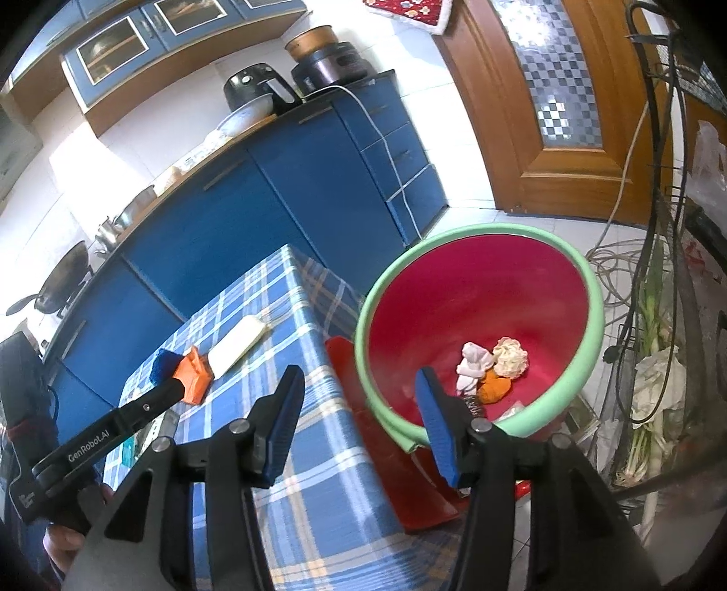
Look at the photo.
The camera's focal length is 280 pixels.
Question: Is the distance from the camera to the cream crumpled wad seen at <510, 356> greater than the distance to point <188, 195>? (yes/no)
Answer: no

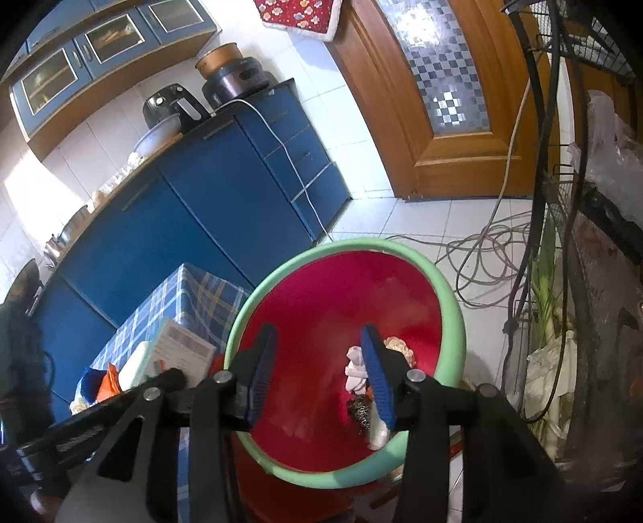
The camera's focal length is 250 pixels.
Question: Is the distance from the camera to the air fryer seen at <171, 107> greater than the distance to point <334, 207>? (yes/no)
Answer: no

